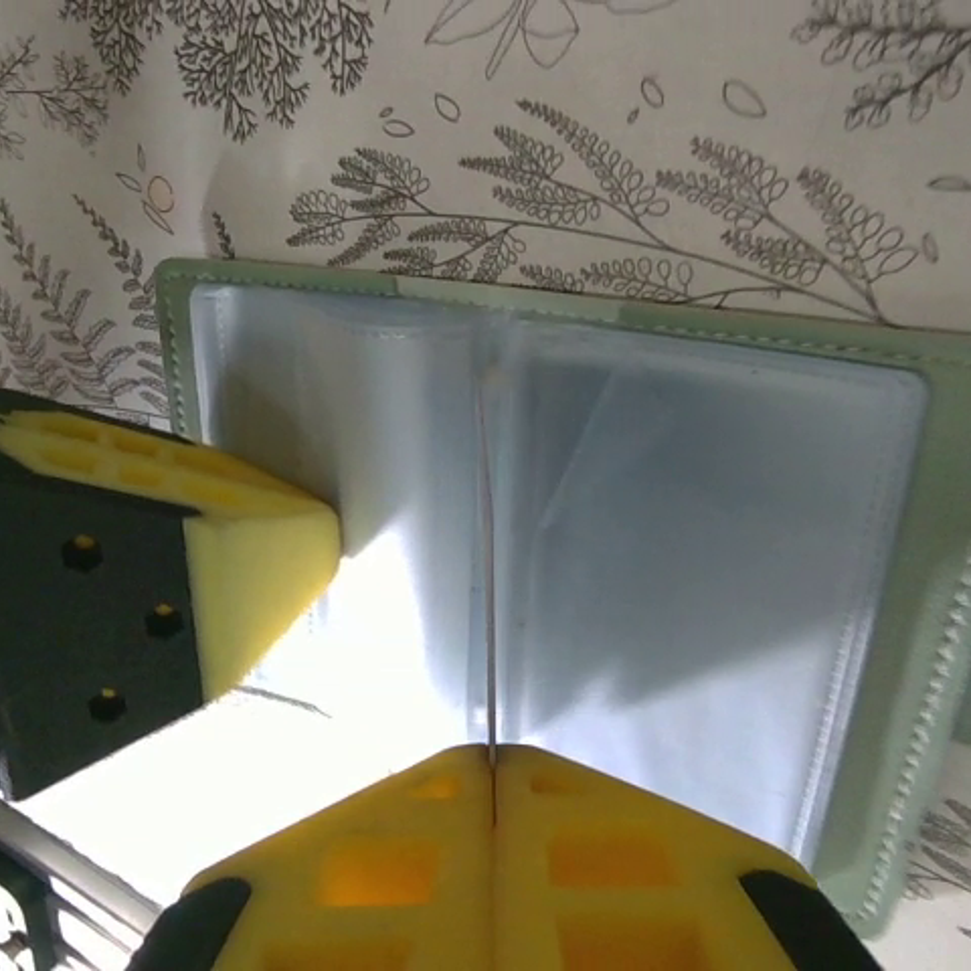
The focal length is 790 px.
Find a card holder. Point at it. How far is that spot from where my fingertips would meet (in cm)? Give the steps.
Where the fingertips would meet: at (493, 785), depth ≈ 9.3 cm
Card holder: at (713, 531), depth ≈ 13.0 cm
Ahead = object depth - fingertip depth = 13.0 - 9.3 = 3.7 cm
Right of the fingertips ≈ 3.7 cm
Down from the fingertips ≈ -2.8 cm
Total distance = √(ahead² + right² + down²) = √(3.7² + 3.7² + (-2.8)²) = 5.9 cm
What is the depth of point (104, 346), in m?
0.191
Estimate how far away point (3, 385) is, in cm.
21.8
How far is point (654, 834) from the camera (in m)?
0.070
